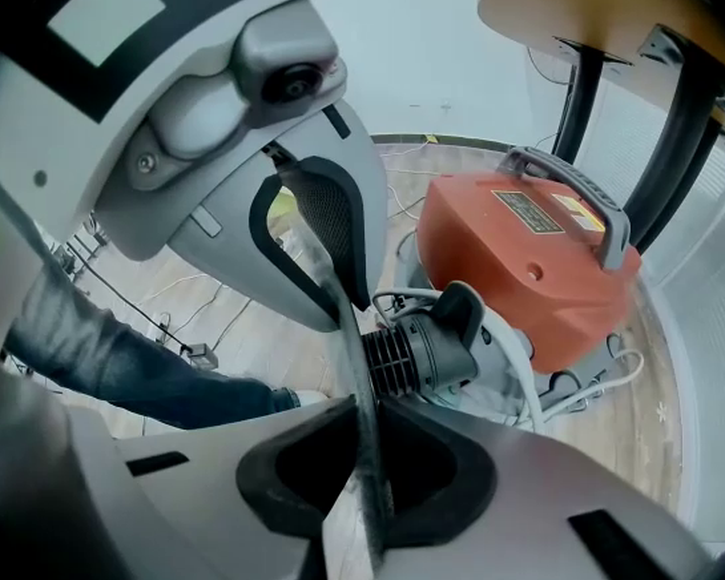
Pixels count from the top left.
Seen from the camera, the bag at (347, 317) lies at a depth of 5 inches.
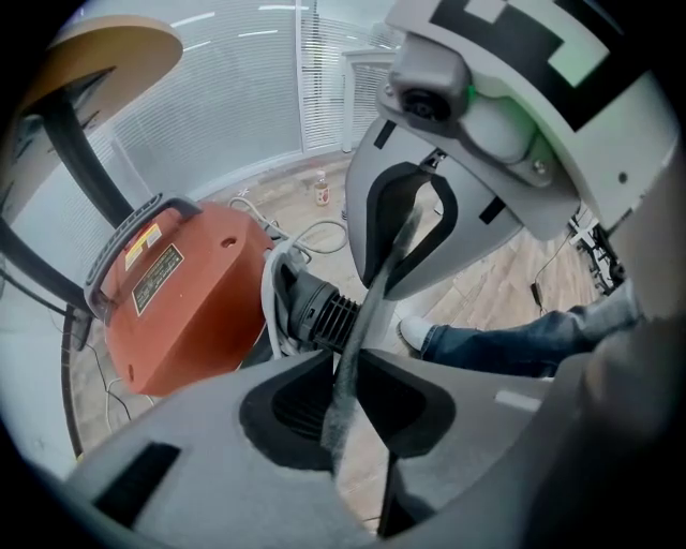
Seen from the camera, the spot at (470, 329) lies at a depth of 14 inches.
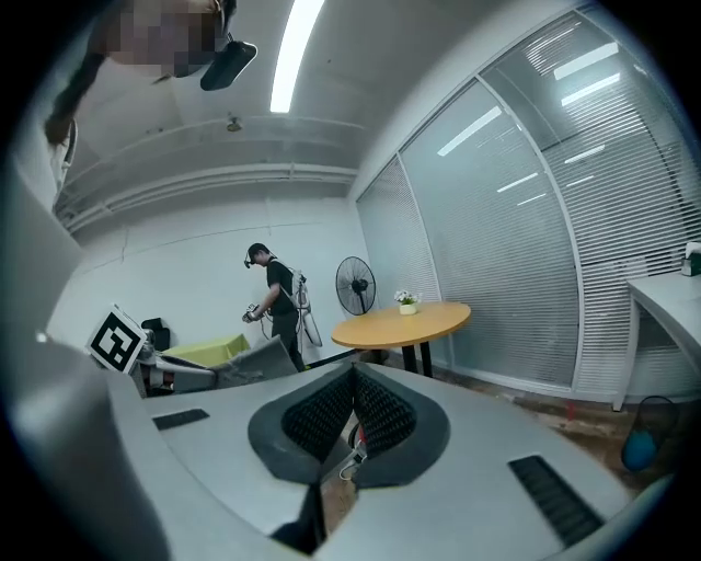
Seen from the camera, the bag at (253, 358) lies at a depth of 9 inches.
